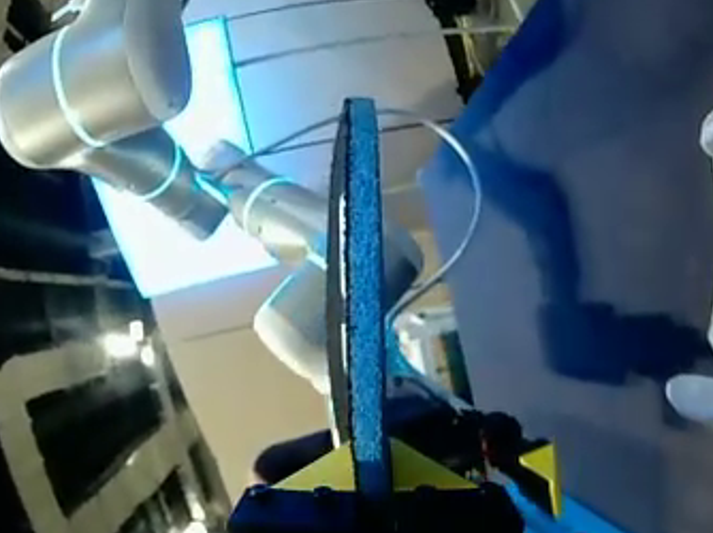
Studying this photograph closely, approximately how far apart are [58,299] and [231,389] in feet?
11.308

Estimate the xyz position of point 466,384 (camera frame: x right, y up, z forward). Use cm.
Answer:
(45.5, -49.4, 179.8)

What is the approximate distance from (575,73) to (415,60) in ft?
6.634

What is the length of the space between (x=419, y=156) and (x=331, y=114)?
48.8cm

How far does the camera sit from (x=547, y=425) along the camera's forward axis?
63.3 centimetres

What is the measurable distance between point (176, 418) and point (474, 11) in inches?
241.43

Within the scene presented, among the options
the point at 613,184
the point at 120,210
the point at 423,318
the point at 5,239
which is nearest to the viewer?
the point at 613,184

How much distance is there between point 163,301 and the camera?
214.7 cm

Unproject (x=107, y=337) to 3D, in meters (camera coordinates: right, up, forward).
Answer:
(-3.166, -0.897, 5.072)

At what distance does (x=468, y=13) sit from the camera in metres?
2.045

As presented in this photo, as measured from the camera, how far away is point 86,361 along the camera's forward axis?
179.27 inches

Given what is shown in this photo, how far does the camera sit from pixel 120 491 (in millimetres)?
4319

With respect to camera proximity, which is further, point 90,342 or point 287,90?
point 90,342

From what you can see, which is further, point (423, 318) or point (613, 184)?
point (423, 318)

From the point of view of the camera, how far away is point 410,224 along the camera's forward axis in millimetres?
2214

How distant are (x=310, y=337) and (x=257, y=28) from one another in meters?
2.205

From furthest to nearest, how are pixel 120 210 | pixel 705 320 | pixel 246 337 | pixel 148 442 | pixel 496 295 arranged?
pixel 148 442, pixel 246 337, pixel 120 210, pixel 496 295, pixel 705 320

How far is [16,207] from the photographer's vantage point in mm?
3863

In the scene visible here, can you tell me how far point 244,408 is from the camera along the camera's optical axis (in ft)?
7.508

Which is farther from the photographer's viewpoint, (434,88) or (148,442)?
(148,442)

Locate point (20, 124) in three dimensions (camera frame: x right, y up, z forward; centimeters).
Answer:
(-28.7, 12.0, 29.1)

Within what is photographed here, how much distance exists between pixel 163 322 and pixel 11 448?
8.964 feet

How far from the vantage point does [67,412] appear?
3966 mm
